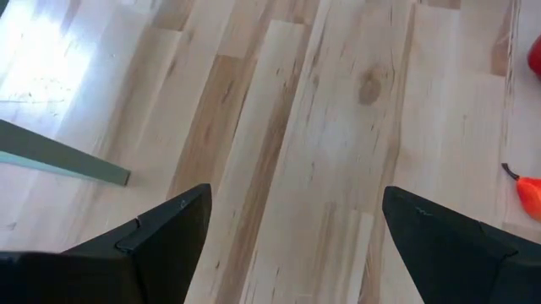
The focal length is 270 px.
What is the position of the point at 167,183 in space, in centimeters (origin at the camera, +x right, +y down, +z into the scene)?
(-9.5, 2.7, 24.8)

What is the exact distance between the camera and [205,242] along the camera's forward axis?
232 millimetres

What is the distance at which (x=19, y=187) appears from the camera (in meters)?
0.262

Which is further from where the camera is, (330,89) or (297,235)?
(330,89)

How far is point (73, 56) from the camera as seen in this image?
11.60 inches

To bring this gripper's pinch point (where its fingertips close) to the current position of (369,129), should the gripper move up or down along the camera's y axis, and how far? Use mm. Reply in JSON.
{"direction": "up", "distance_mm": 41}

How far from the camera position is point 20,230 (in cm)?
25.1

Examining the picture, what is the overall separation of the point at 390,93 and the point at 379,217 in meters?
0.112

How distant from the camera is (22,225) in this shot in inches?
9.92

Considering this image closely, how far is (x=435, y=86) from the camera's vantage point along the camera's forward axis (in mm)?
244

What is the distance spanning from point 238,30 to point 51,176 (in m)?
0.233

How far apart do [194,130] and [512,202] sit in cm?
27.4

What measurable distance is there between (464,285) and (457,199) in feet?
0.599

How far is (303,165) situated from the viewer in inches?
9.42

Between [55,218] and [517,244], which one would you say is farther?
[55,218]

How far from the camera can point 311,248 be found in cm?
22.2

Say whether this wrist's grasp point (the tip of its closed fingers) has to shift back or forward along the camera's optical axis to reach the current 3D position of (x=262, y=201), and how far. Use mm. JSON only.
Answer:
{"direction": "forward", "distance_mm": 126}

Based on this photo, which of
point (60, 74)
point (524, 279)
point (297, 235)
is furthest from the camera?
point (60, 74)

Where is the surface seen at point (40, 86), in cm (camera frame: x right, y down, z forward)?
(-24.8, -7.2, 28.9)

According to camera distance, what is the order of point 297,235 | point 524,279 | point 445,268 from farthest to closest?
point 297,235
point 445,268
point 524,279

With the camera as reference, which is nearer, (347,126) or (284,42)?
(347,126)

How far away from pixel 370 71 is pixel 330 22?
0.067 meters

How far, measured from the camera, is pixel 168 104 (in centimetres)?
26.8

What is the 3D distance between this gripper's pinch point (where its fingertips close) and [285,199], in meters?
0.125

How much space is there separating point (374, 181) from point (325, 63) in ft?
0.393

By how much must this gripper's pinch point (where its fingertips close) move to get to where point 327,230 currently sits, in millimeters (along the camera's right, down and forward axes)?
(35, 43, 114)

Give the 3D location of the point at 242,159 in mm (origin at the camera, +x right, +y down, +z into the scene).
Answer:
(-27, 4, 247)
